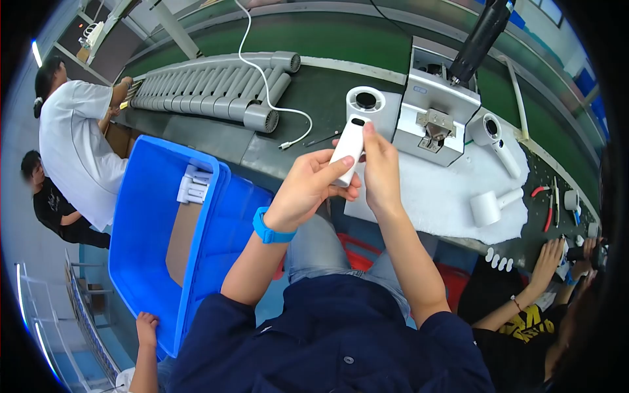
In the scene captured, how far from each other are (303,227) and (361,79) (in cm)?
41.3

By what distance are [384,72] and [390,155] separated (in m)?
0.289

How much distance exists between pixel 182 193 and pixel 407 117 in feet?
2.799

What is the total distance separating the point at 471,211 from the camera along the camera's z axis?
0.954ft

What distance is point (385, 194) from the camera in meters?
0.241

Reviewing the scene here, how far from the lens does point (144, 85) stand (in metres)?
0.640

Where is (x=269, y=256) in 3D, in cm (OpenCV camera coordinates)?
(-5.1, 8.7, 26.3)

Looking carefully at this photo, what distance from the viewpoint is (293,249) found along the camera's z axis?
1.775 feet

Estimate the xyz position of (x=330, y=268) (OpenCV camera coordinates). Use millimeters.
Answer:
(62, 202, 505)

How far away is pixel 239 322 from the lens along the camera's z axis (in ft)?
0.729

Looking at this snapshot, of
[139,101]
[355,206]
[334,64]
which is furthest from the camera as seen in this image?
[139,101]

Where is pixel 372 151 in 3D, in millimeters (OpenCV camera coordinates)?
(82, -52, 245)

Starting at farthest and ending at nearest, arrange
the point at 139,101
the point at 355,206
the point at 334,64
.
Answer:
the point at 139,101, the point at 334,64, the point at 355,206

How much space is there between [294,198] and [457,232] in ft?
1.015

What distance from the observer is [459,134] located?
25.3cm

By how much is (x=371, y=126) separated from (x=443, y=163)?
0.605 feet

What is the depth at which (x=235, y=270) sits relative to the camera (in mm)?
285

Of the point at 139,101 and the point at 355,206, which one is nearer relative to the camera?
the point at 355,206

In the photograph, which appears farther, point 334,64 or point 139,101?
point 139,101

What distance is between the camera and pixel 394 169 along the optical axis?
24.7 centimetres

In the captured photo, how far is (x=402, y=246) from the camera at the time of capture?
0.251 m

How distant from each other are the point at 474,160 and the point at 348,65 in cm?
36.8

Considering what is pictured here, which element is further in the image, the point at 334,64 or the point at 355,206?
the point at 334,64
